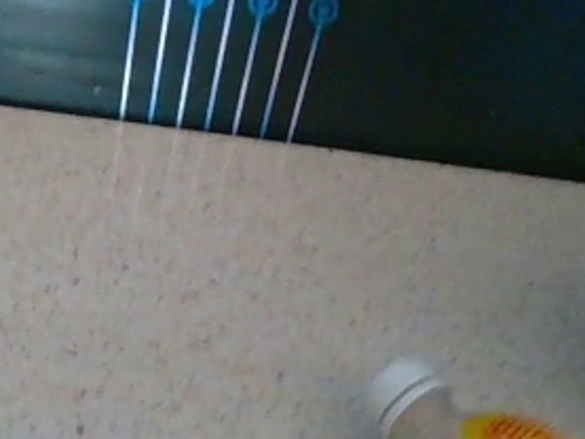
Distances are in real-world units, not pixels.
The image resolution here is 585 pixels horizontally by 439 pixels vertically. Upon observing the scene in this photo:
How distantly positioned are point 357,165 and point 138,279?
0.193 m

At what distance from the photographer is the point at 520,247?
506mm

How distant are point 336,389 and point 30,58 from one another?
10.96 inches

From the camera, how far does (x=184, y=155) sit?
1.644 ft

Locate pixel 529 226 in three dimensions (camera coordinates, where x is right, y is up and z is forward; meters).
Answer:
(0.143, -0.005, 0.528)

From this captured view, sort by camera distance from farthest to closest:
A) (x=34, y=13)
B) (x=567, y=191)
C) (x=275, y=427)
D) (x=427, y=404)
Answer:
1. (x=567, y=191)
2. (x=34, y=13)
3. (x=275, y=427)
4. (x=427, y=404)

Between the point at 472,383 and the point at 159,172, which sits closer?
the point at 472,383

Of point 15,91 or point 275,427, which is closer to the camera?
point 275,427

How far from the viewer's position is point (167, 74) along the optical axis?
51.2cm

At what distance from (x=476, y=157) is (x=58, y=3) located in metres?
0.293

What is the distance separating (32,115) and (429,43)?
0.249m

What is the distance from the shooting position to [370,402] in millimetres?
321

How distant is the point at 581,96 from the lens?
56.3 centimetres

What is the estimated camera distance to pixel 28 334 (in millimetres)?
353

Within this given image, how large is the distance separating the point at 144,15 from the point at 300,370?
239 millimetres

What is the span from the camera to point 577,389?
41.5 cm

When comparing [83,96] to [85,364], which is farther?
[83,96]

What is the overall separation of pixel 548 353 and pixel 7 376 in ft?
0.878

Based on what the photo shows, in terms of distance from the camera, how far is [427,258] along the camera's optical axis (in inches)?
18.70

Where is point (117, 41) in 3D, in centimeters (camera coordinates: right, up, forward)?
(-10.6, 10.8, 49.5)

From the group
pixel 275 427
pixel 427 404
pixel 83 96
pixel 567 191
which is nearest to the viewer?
pixel 427 404

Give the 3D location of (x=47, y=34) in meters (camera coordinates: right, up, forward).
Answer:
(-0.147, 0.111, 0.486)

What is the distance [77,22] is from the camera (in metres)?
0.484
